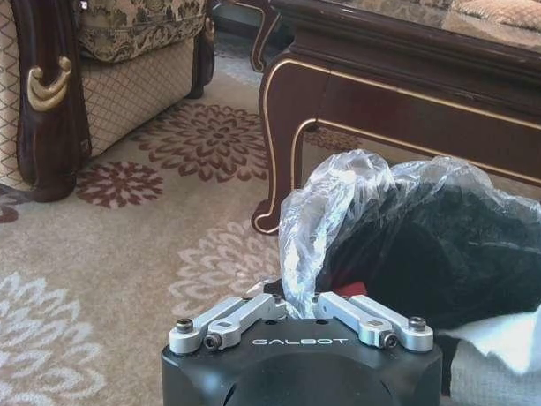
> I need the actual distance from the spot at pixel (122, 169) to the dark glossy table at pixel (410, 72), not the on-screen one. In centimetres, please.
Estimated: 76.8 centimetres.
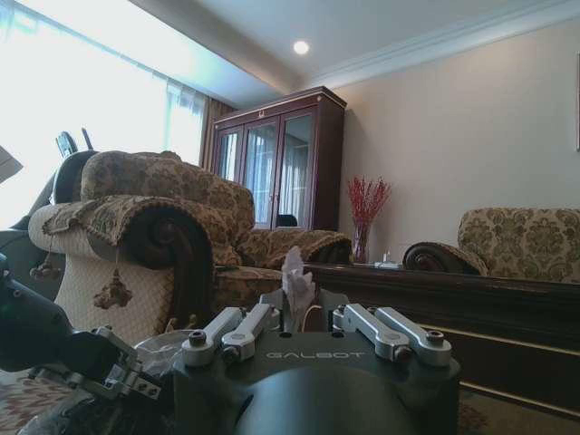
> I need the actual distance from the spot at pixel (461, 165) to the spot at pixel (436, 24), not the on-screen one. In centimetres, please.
Estimated: 122.7 centimetres.
